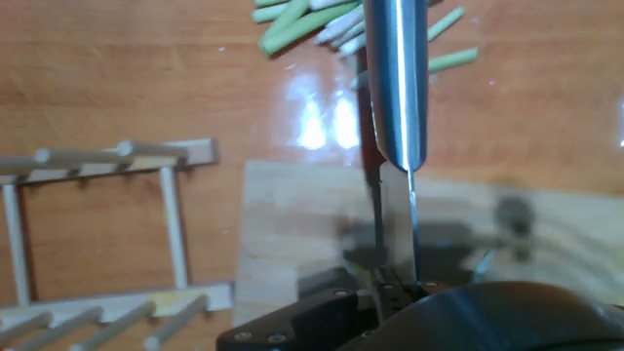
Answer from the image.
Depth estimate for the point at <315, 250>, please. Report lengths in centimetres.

Approximately 33.8 cm.

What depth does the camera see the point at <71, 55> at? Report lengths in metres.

The camera is 0.367 m from the point at <71, 55>.

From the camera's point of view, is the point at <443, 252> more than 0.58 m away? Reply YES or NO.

NO

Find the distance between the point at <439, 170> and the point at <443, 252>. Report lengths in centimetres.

It comes to 6.3 cm.

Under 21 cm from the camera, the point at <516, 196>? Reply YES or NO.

NO

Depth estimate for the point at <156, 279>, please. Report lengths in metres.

0.363 m, roughly.

